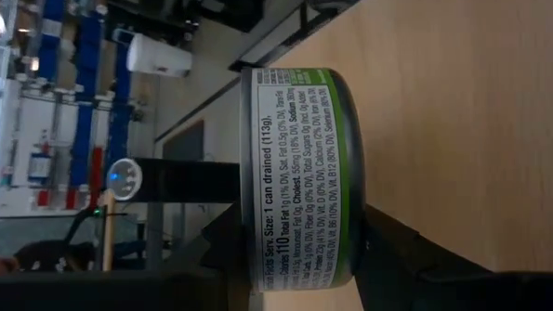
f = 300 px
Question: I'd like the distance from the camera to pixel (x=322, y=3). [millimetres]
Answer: 349mm

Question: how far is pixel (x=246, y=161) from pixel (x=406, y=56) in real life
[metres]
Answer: 0.096m

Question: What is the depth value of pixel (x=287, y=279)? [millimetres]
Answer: 87mm

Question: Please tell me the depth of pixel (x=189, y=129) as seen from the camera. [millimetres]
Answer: 3230mm

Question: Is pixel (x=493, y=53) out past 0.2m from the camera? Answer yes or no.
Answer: No

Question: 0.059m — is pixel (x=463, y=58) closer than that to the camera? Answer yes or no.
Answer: No

